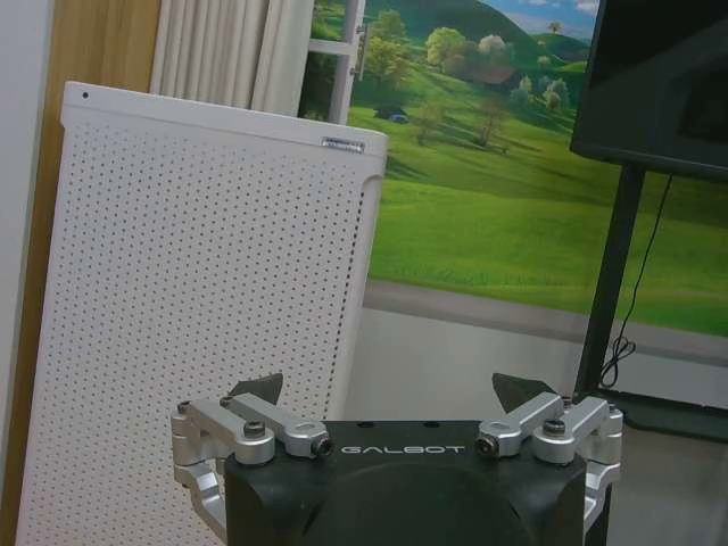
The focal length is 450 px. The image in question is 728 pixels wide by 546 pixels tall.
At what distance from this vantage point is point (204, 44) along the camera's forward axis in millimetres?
1097

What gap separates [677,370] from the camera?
126.6 cm

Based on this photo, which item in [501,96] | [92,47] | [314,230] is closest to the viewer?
[314,230]

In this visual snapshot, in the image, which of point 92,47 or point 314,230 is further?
point 92,47

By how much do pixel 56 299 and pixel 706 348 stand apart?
1.590 metres

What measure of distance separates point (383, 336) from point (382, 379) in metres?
0.128

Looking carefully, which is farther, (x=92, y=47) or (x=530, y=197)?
(x=530, y=197)

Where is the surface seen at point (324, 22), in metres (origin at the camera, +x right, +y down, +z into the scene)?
(-0.115, -0.718, 1.231)

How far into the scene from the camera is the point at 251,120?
738 mm

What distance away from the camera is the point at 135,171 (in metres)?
0.756

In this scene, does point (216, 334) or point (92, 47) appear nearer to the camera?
point (216, 334)

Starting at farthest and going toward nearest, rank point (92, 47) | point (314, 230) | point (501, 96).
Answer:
1. point (501, 96)
2. point (92, 47)
3. point (314, 230)

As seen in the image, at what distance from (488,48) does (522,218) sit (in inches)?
18.78

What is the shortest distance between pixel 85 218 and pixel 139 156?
14.5 centimetres

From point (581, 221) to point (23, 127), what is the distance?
1296mm

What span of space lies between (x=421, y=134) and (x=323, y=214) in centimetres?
61.9

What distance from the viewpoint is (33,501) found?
0.813m

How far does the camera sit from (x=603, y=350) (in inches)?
44.52

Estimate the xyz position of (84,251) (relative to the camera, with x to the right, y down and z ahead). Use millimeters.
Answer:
(-489, -51, 771)

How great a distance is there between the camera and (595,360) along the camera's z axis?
1.133 m

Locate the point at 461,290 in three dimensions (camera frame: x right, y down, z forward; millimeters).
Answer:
(270, 28, 1275)

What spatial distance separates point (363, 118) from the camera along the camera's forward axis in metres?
1.248

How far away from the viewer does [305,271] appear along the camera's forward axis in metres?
0.759
